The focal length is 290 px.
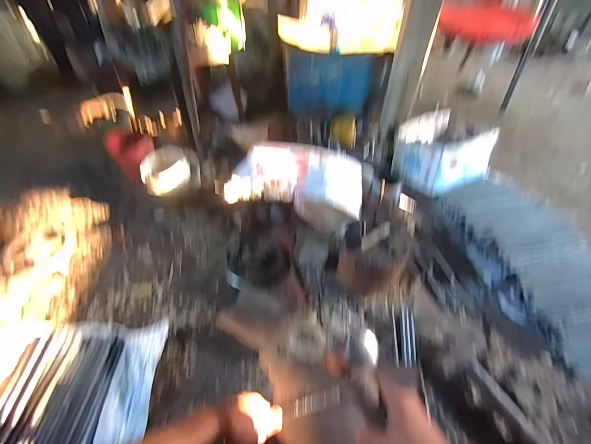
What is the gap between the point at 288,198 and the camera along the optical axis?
3.160ft

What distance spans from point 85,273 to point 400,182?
113.7 centimetres

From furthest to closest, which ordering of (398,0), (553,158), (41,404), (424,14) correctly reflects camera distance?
(553,158) > (398,0) > (424,14) > (41,404)

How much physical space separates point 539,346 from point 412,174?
682 millimetres

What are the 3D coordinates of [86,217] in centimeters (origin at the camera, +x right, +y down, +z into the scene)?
(-78.7, -1.6, 109.4)

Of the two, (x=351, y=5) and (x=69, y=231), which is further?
(x=351, y=5)

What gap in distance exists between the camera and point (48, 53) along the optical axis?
1.699 metres

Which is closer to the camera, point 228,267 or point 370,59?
point 228,267

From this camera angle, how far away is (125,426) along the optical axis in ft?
2.170

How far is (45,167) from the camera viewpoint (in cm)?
122.3

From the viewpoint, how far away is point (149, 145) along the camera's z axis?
1150 millimetres

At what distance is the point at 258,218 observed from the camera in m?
1.096

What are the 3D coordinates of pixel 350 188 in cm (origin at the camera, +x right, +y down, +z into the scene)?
(19.5, -11.9, 102.9)

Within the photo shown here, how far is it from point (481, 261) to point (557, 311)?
223mm

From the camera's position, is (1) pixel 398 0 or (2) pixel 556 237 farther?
(1) pixel 398 0

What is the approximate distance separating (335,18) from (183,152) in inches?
33.86

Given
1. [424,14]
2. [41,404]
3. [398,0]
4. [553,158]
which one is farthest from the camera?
[553,158]

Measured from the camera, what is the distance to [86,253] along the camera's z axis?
3.297 ft

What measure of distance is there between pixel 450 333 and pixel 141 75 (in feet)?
4.432

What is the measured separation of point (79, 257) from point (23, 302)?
189mm

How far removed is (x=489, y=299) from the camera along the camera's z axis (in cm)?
89.2

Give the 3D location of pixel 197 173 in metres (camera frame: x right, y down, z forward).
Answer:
(-0.394, -0.196, 1.170)

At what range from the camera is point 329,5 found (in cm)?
121.5
